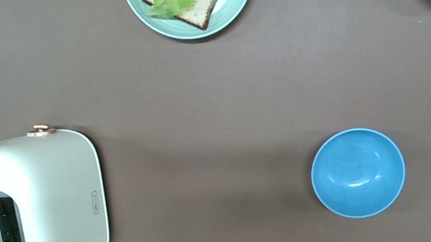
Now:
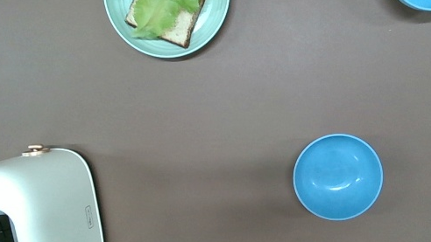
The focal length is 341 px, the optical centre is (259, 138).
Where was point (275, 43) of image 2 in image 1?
[298, 29]
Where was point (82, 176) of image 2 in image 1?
[89, 160]
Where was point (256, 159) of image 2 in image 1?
[271, 150]
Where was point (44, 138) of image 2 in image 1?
[50, 118]
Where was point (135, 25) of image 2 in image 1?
[151, 3]
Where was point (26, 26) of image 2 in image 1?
out of view
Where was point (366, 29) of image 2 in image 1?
[396, 19]
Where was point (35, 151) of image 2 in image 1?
[41, 131]
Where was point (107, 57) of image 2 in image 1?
[119, 35]
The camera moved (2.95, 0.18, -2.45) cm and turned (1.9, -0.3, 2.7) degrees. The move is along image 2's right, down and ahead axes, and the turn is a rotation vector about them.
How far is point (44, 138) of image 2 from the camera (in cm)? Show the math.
Match in image 1: (50, 118)
Lens distortion: small
Corrected for the turn = (50, 118) rotated by (-1.9, 0.3, -2.7) degrees = (52, 139)
Shift in x = 52 - 44 = 8 px, too small to triangulate
Depth by eye ≈ 58.8 cm
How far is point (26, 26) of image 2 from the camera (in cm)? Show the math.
Match in image 1: out of view, so can't triangulate
Depth by eye ≈ 56.2 cm
